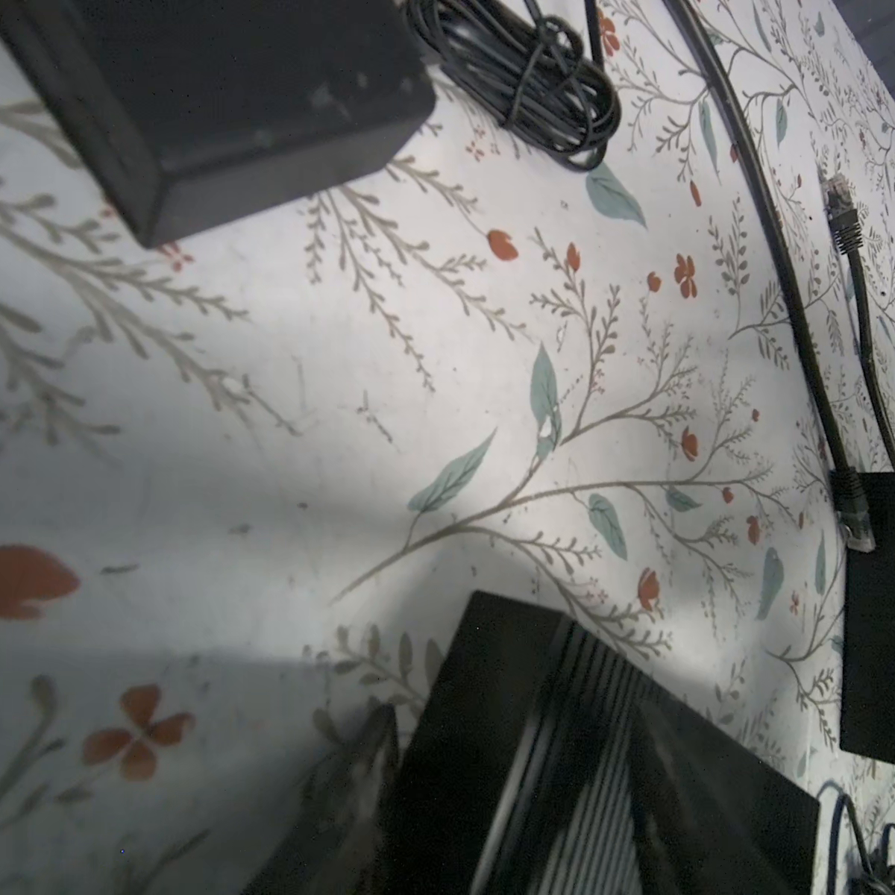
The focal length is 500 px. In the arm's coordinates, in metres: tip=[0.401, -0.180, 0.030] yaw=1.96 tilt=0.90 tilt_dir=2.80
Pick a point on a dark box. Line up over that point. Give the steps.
Dark box: at (222, 107)
Spot straight below the gripper: (509, 738)
Error right in the picture ≈ -0.057 m
Error up in the picture ≈ 0.086 m
Picture right, in the arm's axes = (cos(yaw), sin(yaw)) = (cos(1.96), sin(1.96)) = (-0.379, 0.925)
Picture up, in the arm's axes = (-sin(yaw), cos(yaw)) = (-0.925, -0.379)
Move = error right × picture right + error up × picture up = -0.057 × (-0.379, 0.925) + 0.086 × (-0.925, -0.379) = (-0.058, -0.085) m
Goal = tip + move = (0.401, -0.180) + (-0.058, -0.085) = (0.343, -0.265) m
Distance to move = √((-0.058)² + (-0.085)²) = 0.103 m
Already lined up (within 0.02 m)? 0.103 ≥ 0.02, so no
